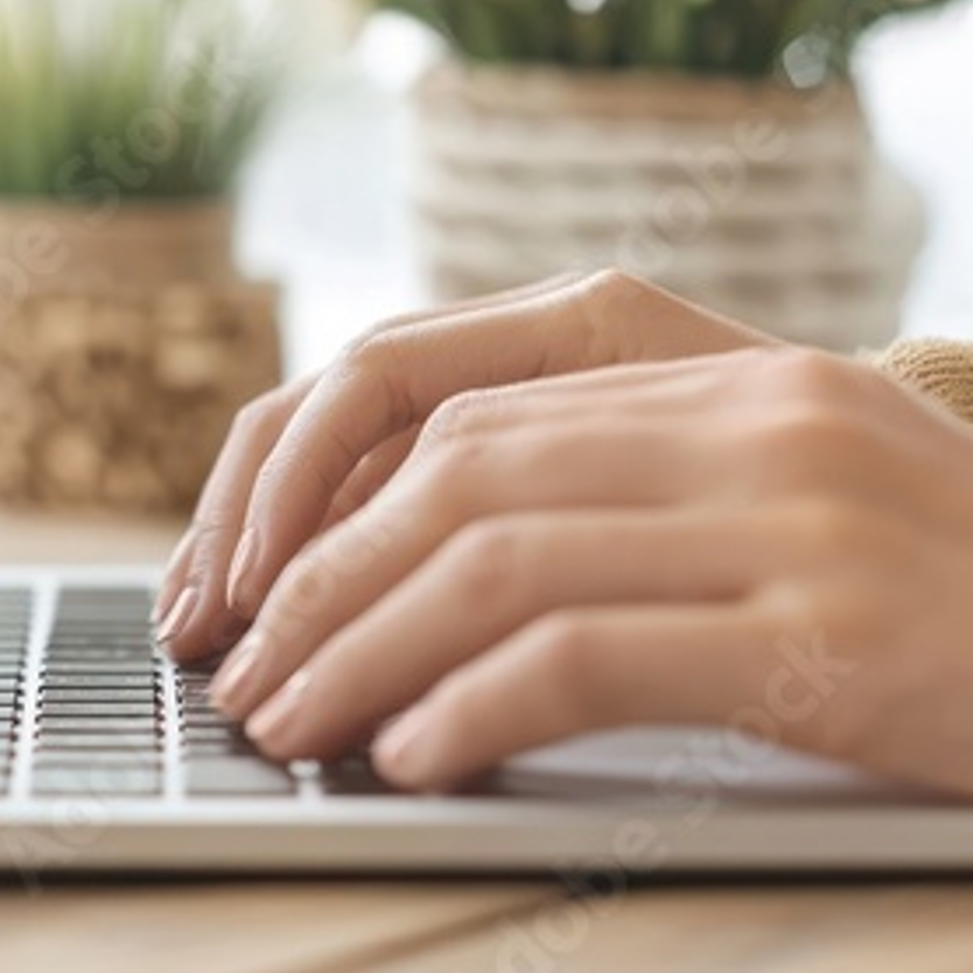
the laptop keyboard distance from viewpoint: 0.761 meters
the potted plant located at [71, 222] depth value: 1.115 meters
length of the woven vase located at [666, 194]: 0.142 meters
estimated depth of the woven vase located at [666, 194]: 1.049 meters
